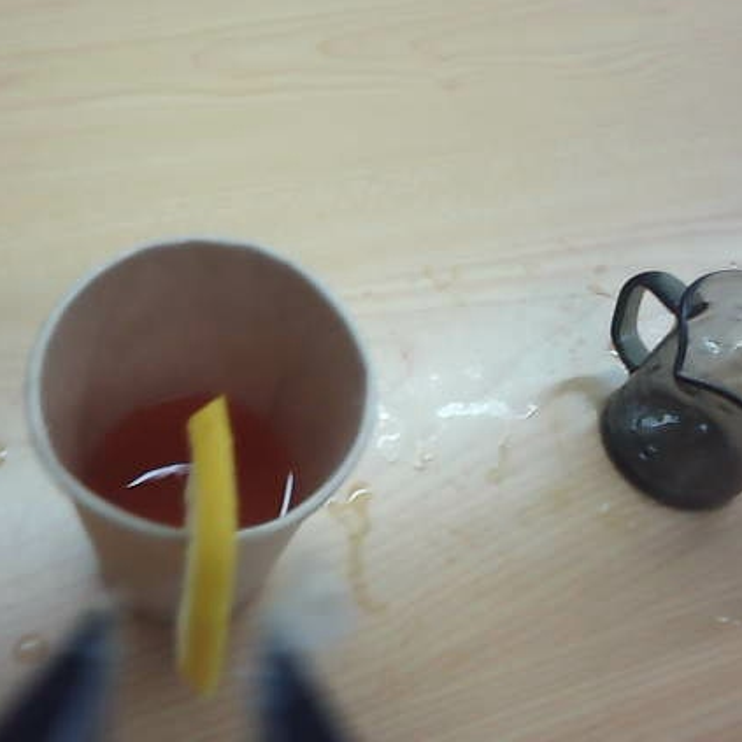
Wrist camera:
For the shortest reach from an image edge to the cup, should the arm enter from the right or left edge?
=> left
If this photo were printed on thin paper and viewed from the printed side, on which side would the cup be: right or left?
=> left
